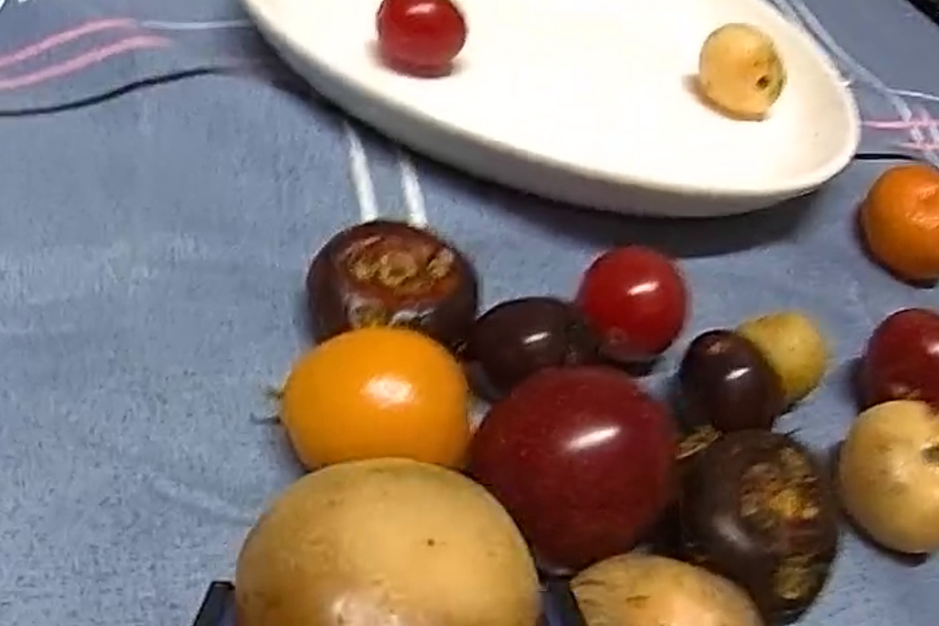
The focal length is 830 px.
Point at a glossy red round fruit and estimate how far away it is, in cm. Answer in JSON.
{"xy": [419, 27], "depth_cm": 26.4}
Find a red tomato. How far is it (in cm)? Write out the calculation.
Location: (635, 299)
Edges: (609, 251), (662, 352)
Span in pixels = sqrt((662 - 609)**2 + (352 - 251)**2) = 114 px
Actual span ~ 2.9 cm
Distance from the camera = focal length * actual span / span in pixels = 830 * 2.9 / 114 = 21.1 cm
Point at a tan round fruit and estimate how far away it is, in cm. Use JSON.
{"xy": [389, 595], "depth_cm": 10.3}
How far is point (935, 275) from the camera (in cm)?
26.2
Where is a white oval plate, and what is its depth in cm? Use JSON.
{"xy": [568, 94], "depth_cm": 29.3}
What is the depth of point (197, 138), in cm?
24.1
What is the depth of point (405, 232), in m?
0.201
